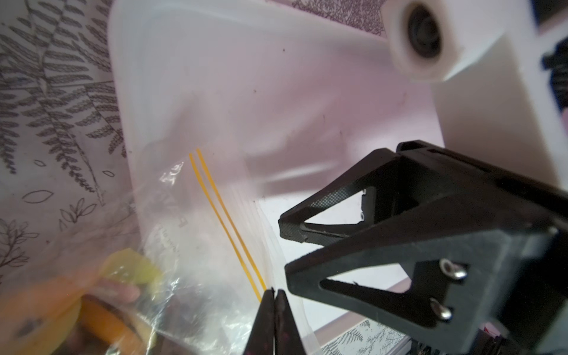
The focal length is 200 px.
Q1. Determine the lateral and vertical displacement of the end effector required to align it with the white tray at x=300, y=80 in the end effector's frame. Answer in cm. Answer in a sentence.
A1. Move the gripper 1.7 cm to the right and 8.6 cm up.

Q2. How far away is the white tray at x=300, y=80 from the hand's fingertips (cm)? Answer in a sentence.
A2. The white tray is 13.2 cm away.

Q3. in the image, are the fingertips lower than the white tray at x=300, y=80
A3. Yes.

